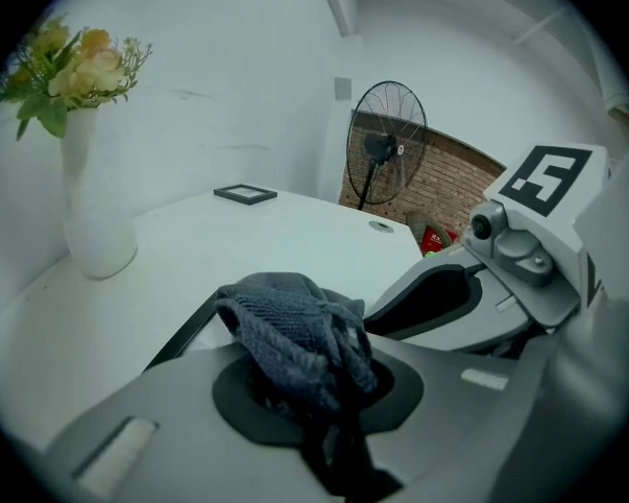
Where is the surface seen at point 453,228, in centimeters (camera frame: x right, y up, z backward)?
(161.8, 28.3, -149.1)

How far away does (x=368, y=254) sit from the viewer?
0.259 metres

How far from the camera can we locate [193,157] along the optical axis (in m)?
0.328

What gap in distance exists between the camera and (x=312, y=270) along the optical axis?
0.201m

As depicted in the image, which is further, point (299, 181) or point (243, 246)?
point (299, 181)

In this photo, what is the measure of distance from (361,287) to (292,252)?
108 mm

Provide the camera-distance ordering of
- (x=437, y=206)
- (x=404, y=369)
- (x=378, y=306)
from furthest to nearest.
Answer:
(x=437, y=206) → (x=378, y=306) → (x=404, y=369)

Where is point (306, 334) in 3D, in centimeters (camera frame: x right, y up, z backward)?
(-0.4, -4.1, -7.1)

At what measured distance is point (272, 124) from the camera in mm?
577

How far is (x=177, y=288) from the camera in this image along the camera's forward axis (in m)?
0.136

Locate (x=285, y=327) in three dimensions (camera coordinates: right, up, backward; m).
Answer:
(-0.014, -0.038, -0.072)

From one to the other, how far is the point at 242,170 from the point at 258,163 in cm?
10.1

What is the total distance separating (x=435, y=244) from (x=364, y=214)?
1508mm

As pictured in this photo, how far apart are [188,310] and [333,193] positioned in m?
1.759

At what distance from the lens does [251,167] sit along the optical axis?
0.565 m

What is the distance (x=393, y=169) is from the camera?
1437mm

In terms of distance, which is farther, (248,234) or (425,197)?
(425,197)

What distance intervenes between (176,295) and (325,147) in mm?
1593

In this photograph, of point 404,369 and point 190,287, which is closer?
point 404,369

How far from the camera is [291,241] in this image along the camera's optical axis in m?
0.251

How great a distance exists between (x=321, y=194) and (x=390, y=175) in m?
0.759

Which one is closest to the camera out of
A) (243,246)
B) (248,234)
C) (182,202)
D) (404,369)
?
(404,369)

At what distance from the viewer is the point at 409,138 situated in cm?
124.1
